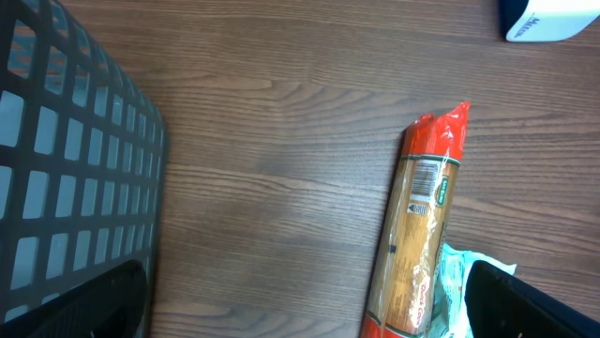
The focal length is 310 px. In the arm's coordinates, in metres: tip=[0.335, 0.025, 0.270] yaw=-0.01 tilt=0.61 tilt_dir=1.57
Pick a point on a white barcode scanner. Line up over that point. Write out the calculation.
White barcode scanner: pixel (536, 20)
Spot straight below the gripper: (300, 233)
Gap right in the image ≈ 0.275 m
Gap up in the image ≈ 0.251 m
Image right, in the arm's axes = (cos(yaw), sin(yaw)) = (cos(-0.01), sin(-0.01)) = (1.000, -0.010)
Image up, in the arm's axes = (-sin(yaw), cos(yaw)) = (0.010, 1.000)
Move = gap right * image right + gap up * image up = 0.275 * (1.000, -0.010) + 0.251 * (0.010, 1.000) = (0.278, 0.248) m
Goal = tip + move = (0.335, 0.025) + (0.278, 0.248) = (0.613, 0.273) m
Length of the move = sqrt(0.278^2 + 0.248^2) = 0.373 m
Lined up before moving (within 0.02 m)? 0.373 >= 0.02, so no
